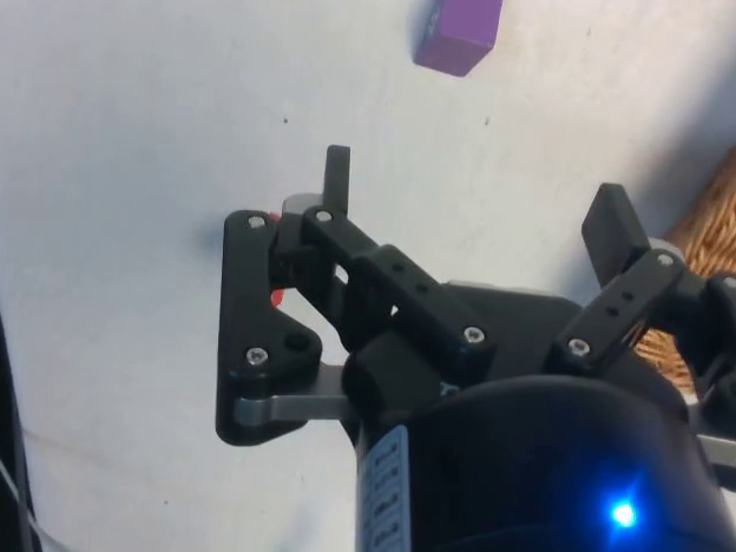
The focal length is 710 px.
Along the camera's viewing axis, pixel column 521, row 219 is forty-five centimetres out.
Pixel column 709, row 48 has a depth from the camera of thirty-eight centimetres.
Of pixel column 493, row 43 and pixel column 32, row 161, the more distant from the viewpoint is pixel column 32, row 161.
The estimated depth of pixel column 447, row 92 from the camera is thirty-nine centimetres.
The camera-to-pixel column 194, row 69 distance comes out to thirty-nine centimetres.
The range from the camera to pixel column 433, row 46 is thirty-six centimetres.
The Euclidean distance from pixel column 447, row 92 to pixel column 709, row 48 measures fourteen centimetres.
